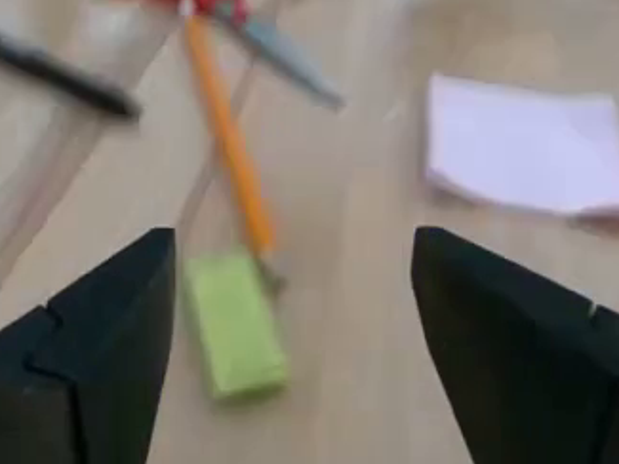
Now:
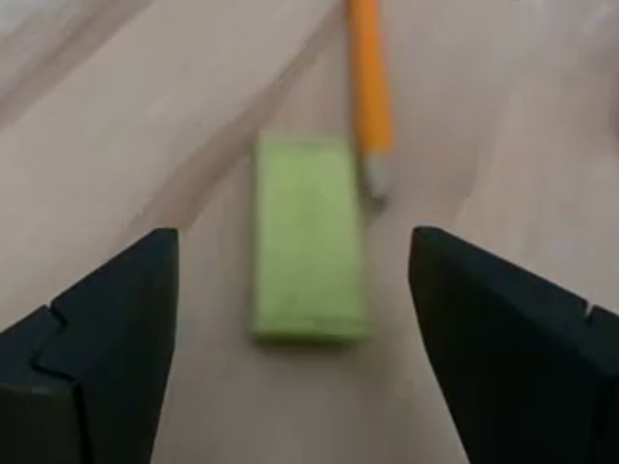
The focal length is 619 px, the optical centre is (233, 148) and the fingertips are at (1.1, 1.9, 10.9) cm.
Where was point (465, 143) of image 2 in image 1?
[327, 230]
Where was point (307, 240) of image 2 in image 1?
[235, 324]
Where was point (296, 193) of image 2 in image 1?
[216, 295]
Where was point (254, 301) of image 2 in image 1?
[210, 376]
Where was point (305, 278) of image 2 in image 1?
[241, 347]
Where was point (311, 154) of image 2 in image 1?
[220, 267]
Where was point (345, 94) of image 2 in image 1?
[234, 216]
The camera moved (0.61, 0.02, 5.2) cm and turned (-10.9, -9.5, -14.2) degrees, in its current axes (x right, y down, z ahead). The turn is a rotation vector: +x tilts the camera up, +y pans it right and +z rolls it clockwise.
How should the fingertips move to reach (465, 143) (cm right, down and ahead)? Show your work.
In image 1: (327, 230)
Lens distortion: small
Without the rotation = (327, 230) rotated by (10.9, 9.5, 14.2) degrees = (424, 148)
Parallax in x = 424 - 465 = -41 px
Pixels from centre = 424 - 233 = 191 px
Depth = (focal length * move right - pixels from centre * move ahead) / parallax = (619 * 0.61 - 191 * 5.2) / (-41) = (377.59 - 993.2) / (-41) = -615.61 / (-41) = 15.0 cm
Right of the camera = (x - centre x) * depth / focal length = (465 - 233) * 15.0 / 619 = 5.6 cm
Down from the camera = (y - centre y) * depth / focal length = (143 - 148) * 15.0 / 619 = -0.1 cm
From the fingertips = (right, down, depth) - fingertips = (5.6, -0.1, 15.0) - (1.1, 1.9, 10.9) = (4.5, -2.0, 4.1) cm
Is that point where the fingertips would close? no
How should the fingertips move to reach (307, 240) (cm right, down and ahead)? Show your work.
In image 1: (235, 324)
Lens distortion: small
Without the rotation = (235, 324) rotated by (10.9, 9.5, 14.2) degrees = (308, 212)
Parallax in y = 212 - 240 = -28 px
Pixels from centre = 212 - 148 = 64 px
Depth = (focal length * move down - pixels from centre * move ahead) / parallax = (619 * 0.02 - 64 * 5.2) / (-28) = (12.38 - 332.8) / (-28) = -320.42 / (-28) = 11.4 cm
Right of the camera = (x - centre x) * depth / focal length = (307 - 233) * 11.4 / 619 = 1.4 cm
Down from the camera = (y - centre y) * depth / focal length = (240 - 148) * 11.4 / 619 = 1.7 cm
From the fingertips = (right, down, depth) - fingertips = (1.4, 1.7, 11.4) - (1.1, 1.9, 10.9) = (0.3, -0.2, 0.5) cm
Is that point where the fingertips would close? maybe
